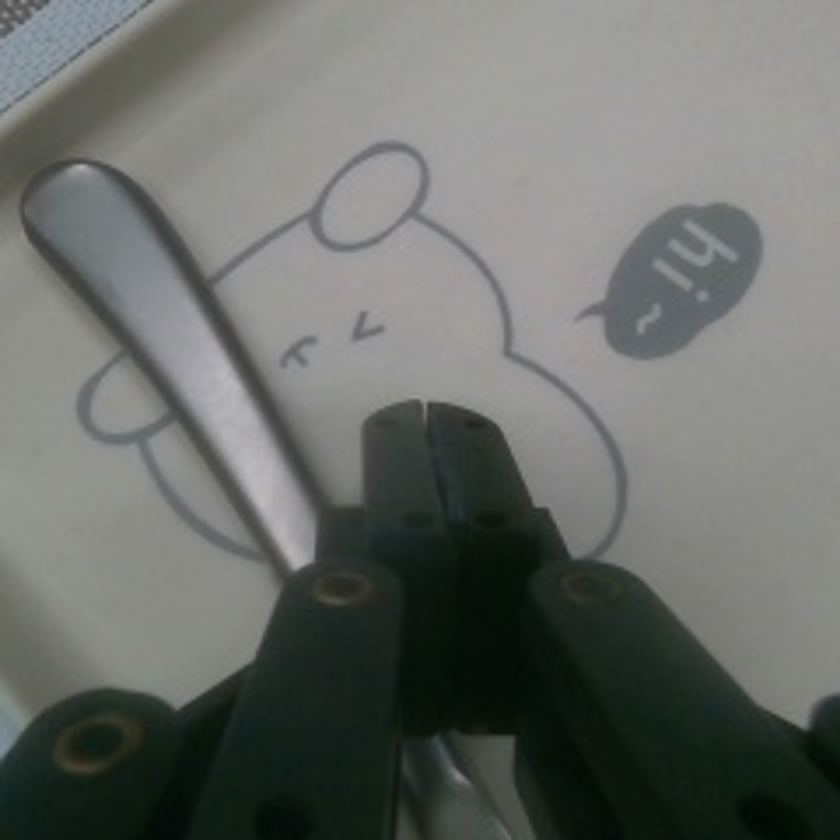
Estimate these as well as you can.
On a centred gripper, which side is a bumper pad against the dark speech bubble at pixel (687, 267) least needed, right or left?
(1) right
(2) left
-> 2
Would rotating the camera to the left push the metal utensil at pixel (99, 232) further from the centre of view?
(1) no
(2) yes
-> 1
Would choosing the dark speech bubble at pixel (687, 267) be an error if the request was for whichever of the dark speech bubble at pixel (687, 267) and the metal utensil at pixel (99, 232) is further right in the image?
(1) no
(2) yes
-> 1
